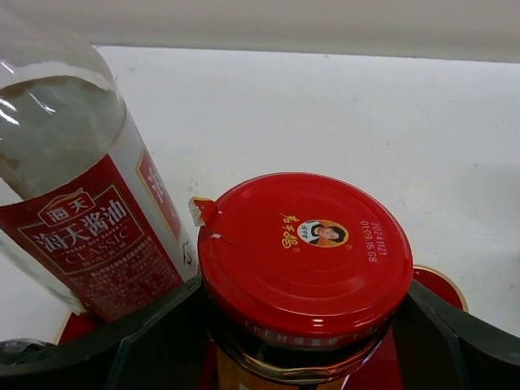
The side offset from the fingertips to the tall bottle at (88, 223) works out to 6.8 cm left.
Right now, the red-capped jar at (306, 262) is 4.3 cm from the gripper tips.
